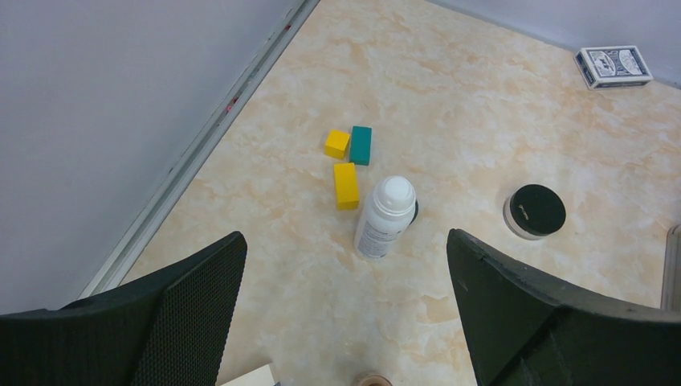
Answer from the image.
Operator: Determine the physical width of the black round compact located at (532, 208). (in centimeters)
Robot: ~6.7 centimeters.
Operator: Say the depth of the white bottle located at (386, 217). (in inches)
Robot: ~10.8 inches.
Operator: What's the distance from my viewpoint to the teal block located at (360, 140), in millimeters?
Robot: ~442 millimeters.
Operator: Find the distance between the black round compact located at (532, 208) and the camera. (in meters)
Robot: ~0.401 meters.
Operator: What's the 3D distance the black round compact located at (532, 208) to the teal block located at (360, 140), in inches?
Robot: ~8.6 inches.
